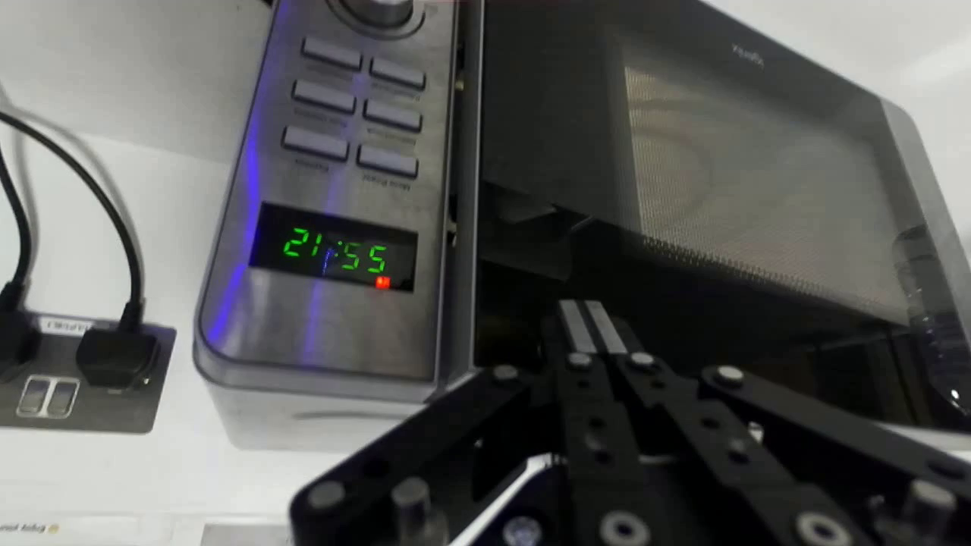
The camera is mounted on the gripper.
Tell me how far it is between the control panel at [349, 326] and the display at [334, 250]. 2.8 cm
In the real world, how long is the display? 5.4 cm
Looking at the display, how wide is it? 2.3 cm
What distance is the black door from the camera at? 21.0 cm
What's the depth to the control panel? 17.3 cm
